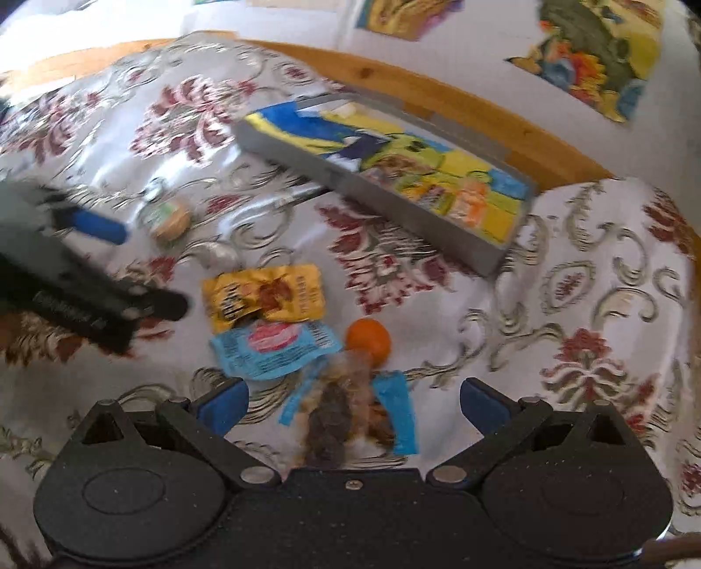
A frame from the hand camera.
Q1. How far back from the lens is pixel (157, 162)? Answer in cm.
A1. 32.6 cm

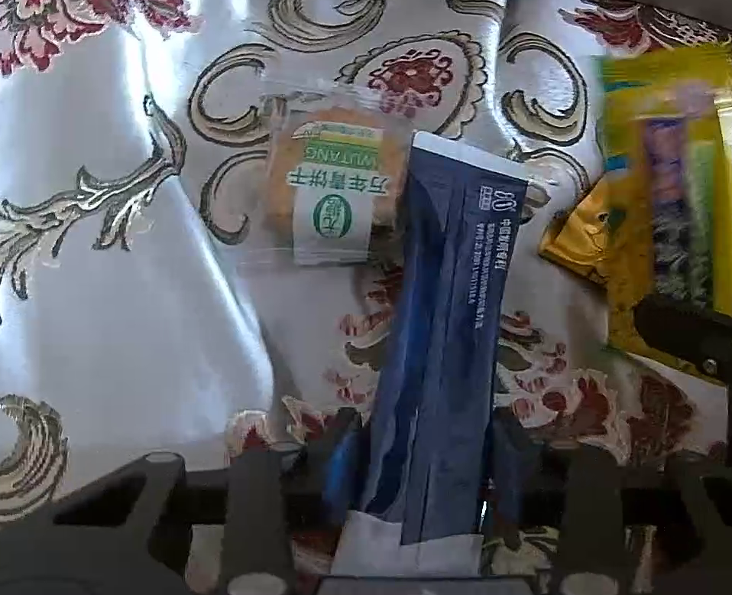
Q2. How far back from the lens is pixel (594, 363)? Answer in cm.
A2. 18.6 cm

